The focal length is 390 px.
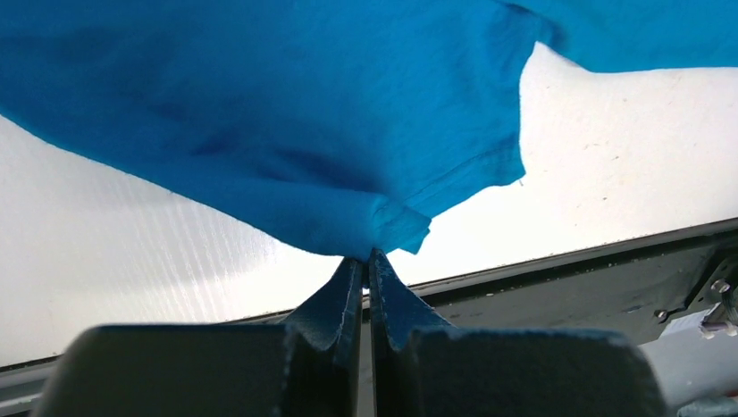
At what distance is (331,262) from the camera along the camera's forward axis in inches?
8.05

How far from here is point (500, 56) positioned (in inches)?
6.41

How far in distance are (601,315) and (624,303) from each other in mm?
22

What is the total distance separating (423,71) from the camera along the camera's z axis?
158 mm

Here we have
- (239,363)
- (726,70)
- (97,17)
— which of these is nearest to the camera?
(239,363)

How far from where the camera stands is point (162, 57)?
13.1 cm

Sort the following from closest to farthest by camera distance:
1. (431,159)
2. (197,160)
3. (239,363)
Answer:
1. (239,363)
2. (197,160)
3. (431,159)

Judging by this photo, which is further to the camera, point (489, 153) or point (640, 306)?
point (640, 306)

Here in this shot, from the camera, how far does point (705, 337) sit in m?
0.419

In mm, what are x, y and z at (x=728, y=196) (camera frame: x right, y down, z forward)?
(266, -9, 280)

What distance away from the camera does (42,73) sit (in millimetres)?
123

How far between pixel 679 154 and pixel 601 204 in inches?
2.23

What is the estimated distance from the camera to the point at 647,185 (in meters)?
0.245

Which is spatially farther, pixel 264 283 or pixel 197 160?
pixel 264 283

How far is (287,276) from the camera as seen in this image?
201 millimetres

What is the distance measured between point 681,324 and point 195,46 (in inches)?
19.03

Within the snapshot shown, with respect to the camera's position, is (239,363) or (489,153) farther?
(489,153)

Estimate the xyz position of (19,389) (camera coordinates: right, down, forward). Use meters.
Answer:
(-0.174, 0.090, 0.192)

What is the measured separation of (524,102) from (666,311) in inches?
12.11

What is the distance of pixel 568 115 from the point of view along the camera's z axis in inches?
7.68

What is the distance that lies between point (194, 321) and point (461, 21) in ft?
0.624

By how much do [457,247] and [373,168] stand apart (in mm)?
81

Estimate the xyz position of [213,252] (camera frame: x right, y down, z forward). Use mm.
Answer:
(-73, 20, 180)
